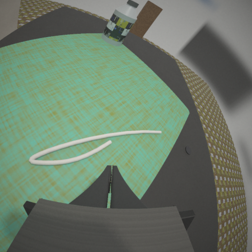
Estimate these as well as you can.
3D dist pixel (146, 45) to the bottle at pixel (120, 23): 230 mm
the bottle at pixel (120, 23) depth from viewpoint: 297 mm
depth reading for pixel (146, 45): 498 mm
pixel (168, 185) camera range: 205 mm
